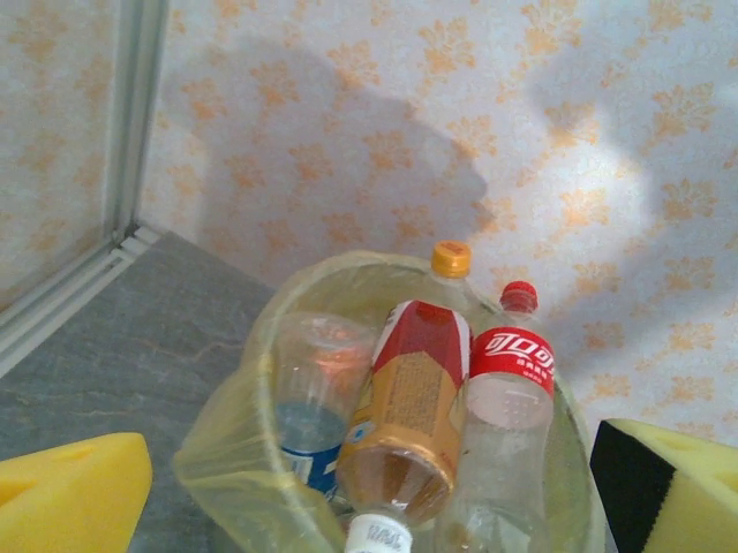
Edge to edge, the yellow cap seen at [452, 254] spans 2.9 cm.
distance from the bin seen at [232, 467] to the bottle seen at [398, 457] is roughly 9.2 cm
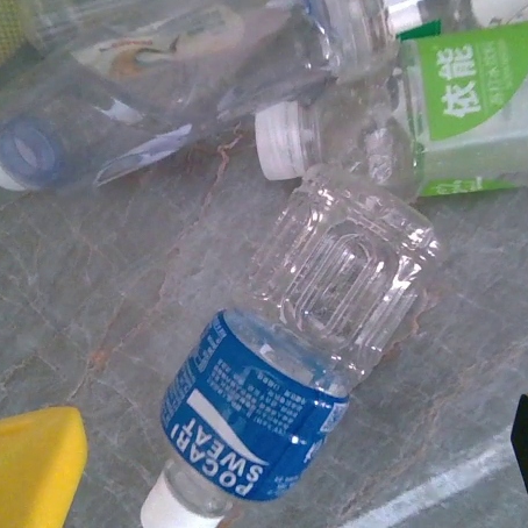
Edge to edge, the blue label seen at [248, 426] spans 5.7 cm.
